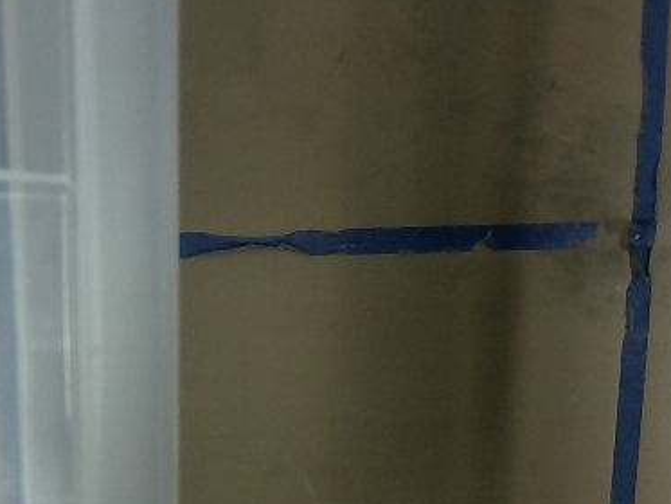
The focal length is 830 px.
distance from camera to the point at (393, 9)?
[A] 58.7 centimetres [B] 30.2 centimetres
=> [B]
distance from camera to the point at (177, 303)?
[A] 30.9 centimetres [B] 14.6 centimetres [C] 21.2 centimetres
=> [A]
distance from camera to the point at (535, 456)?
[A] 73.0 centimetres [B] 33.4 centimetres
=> [B]
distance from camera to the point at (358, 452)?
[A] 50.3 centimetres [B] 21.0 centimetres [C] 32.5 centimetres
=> [C]
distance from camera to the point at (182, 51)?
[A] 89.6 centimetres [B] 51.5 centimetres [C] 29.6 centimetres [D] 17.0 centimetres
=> [C]
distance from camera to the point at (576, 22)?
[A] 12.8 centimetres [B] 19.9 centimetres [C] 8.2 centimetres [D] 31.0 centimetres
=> [D]
